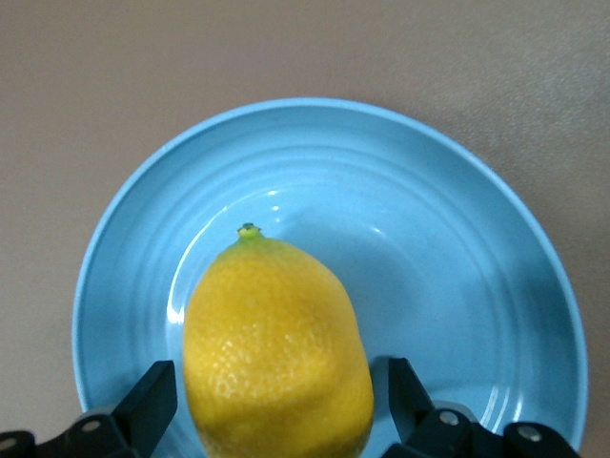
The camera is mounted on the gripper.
In image terms, to be aligned with the gripper, the blue plate seen at [452, 274] must travel to the left.
The blue plate seen at [452, 274] is placed, relative to the lemon seen at [278, 376], to the right in this shot.
Sliding the blue plate seen at [452, 274] over to the lemon seen at [278, 376] would move it in the image in this vertical direction: down.
